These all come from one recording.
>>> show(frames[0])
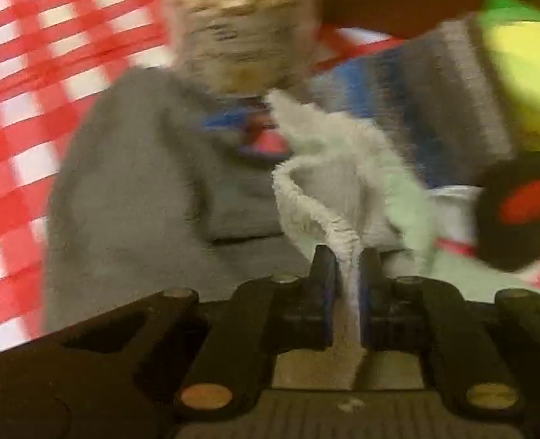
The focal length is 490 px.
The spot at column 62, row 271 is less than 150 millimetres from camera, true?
No
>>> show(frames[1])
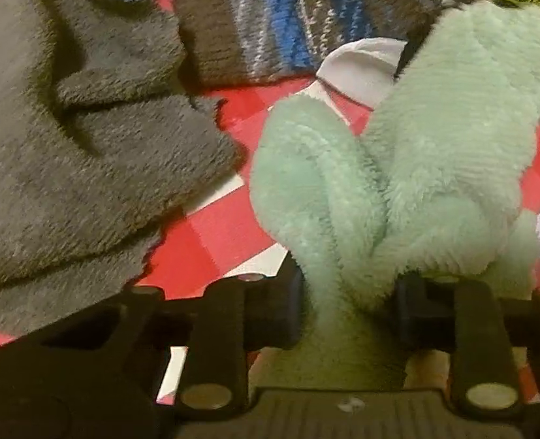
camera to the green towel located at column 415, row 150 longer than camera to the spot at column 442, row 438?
Yes
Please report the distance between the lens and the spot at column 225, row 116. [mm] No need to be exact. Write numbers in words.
Two hundred twelve millimetres
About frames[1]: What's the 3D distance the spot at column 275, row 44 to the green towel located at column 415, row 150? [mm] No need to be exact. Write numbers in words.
One hundred eight millimetres
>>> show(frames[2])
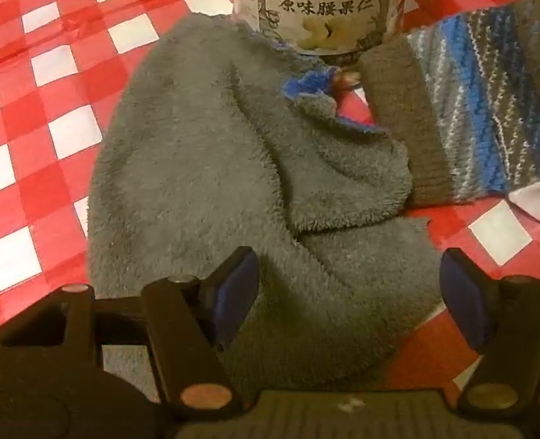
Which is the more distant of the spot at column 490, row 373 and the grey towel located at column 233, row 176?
The grey towel located at column 233, row 176
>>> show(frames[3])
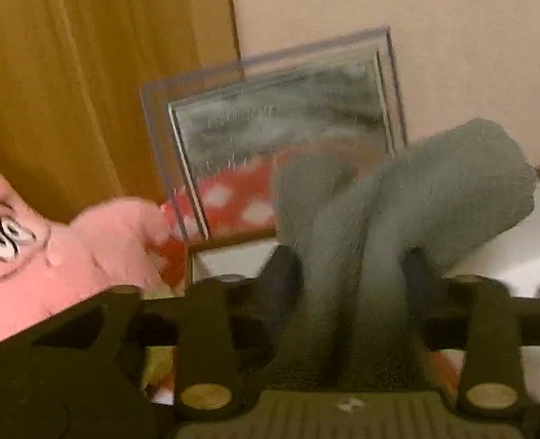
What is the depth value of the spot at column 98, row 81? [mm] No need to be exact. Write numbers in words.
Four hundred ten millimetres
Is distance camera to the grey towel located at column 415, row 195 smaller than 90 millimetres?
No
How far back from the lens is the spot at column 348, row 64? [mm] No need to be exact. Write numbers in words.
Three hundred ninety-six millimetres
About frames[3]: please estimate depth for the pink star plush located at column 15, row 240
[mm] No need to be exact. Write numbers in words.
Three hundred seven millimetres
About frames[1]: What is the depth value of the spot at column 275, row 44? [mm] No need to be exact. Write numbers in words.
Two hundred four millimetres
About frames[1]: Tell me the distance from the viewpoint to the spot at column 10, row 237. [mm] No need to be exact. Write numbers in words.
One hundred sixty-two millimetres
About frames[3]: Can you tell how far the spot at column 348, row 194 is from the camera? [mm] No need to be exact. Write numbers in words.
One hundred fifty-three millimetres
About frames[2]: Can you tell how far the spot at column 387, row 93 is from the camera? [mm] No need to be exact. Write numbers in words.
Two hundred twenty-eight millimetres
